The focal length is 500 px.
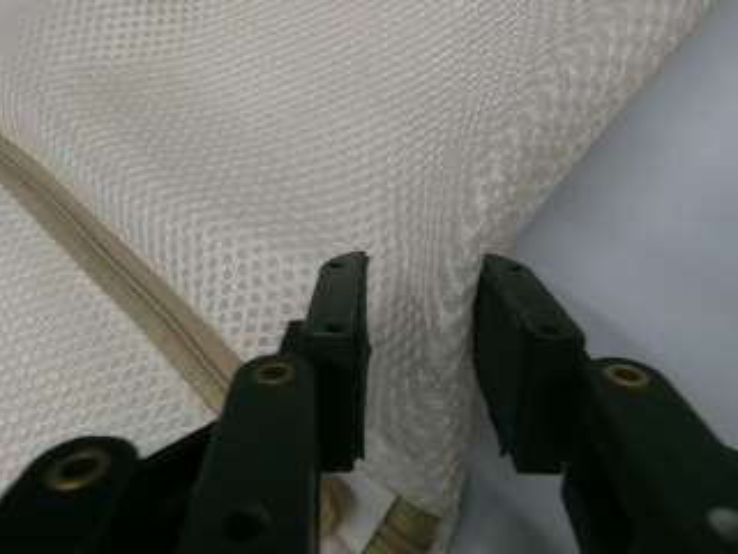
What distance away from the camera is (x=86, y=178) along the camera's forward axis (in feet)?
0.570

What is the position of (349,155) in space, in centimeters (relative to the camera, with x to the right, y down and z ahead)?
(-0.6, -3.9, 16.1)

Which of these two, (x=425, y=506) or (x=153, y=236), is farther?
(x=153, y=236)

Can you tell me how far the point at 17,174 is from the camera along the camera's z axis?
185mm

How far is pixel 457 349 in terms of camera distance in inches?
3.81

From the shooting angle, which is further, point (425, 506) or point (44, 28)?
point (44, 28)

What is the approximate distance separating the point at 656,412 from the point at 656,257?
0.222 ft

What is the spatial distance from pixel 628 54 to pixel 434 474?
0.316 ft

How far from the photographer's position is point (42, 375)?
0.499 ft

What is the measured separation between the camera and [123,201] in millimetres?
166

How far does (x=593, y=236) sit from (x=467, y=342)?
0.164 ft

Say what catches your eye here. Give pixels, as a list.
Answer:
- beige zipper (63,220)

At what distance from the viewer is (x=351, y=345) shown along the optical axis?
7.6 cm

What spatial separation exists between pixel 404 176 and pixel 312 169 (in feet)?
0.107

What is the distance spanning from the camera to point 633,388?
67mm

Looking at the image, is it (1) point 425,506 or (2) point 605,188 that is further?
(2) point 605,188

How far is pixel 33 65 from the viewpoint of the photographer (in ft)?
0.631

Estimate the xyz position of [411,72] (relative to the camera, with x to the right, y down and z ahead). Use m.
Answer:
(0.014, -0.068, 0.165)
